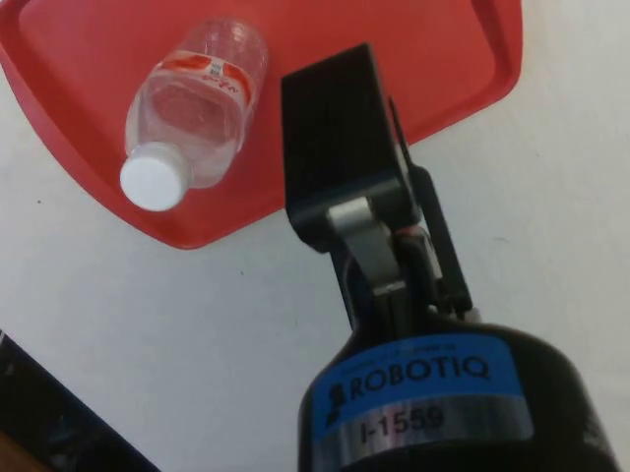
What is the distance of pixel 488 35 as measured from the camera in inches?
18.12

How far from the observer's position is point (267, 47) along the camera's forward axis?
47.6cm

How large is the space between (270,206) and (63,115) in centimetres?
19.1

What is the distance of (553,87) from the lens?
48.3 cm

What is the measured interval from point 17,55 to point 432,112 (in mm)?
339

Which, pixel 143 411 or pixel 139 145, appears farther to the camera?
pixel 143 411

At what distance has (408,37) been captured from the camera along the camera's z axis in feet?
1.532

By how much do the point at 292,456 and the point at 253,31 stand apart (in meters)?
0.539

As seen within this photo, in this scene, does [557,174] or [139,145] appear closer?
[139,145]

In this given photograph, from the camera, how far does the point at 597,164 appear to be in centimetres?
51.9

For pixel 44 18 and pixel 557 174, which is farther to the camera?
pixel 557 174

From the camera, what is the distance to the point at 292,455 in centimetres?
77.6

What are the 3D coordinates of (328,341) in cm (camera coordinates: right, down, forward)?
(1.3, 10.5, 65.8)

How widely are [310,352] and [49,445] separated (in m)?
1.436

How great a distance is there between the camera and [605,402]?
0.684 meters

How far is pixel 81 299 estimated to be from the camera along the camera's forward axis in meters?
0.643

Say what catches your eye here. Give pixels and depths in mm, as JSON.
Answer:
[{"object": "bottle", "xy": [192, 109], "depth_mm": 331}, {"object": "tray", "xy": [464, 70], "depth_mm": 478}]

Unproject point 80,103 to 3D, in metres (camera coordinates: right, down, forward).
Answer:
(-0.201, -0.121, 0.513)
